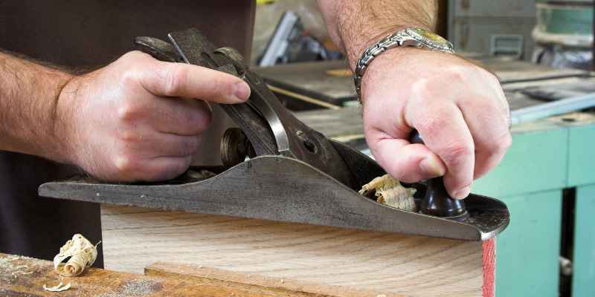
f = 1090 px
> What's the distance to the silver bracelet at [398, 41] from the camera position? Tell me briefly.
Maybe 84.2 centimetres.
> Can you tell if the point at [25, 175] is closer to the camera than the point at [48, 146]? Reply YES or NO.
NO.
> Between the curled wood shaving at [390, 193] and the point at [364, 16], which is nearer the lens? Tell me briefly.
Closer: the curled wood shaving at [390, 193]
